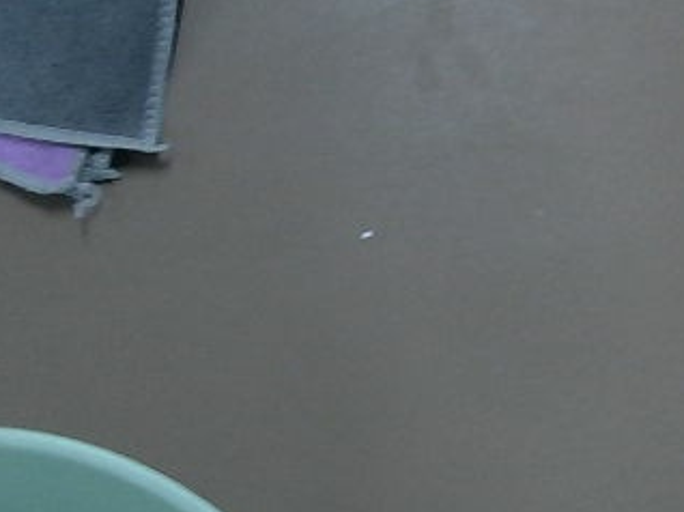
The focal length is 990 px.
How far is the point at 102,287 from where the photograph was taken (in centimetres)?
37.1

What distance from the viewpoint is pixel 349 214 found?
367 millimetres

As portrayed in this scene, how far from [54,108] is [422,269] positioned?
15.2 cm

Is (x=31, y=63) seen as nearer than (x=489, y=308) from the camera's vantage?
No

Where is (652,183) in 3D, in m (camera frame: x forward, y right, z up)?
(0.359, 0.110, 0.025)

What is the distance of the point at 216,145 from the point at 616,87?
0.15 m

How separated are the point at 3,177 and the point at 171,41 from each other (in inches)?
3.24

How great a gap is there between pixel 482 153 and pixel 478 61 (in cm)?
3.5

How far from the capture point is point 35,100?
1.246 feet

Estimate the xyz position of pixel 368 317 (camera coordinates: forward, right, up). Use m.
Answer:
(0.360, 0.010, -0.022)

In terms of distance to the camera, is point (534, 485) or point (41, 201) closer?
point (534, 485)

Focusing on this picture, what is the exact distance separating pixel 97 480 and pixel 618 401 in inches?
8.41

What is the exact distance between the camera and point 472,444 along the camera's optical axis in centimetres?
34.9

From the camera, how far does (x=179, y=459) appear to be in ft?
1.17

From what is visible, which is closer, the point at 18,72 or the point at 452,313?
the point at 452,313

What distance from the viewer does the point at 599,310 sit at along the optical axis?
0.35m

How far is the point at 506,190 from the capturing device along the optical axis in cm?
36.4

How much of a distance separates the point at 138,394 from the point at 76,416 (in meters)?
0.03

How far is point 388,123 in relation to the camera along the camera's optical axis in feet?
1.22

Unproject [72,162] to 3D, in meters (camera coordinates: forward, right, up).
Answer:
(0.375, -0.102, 0.035)

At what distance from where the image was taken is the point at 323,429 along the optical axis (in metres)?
0.35
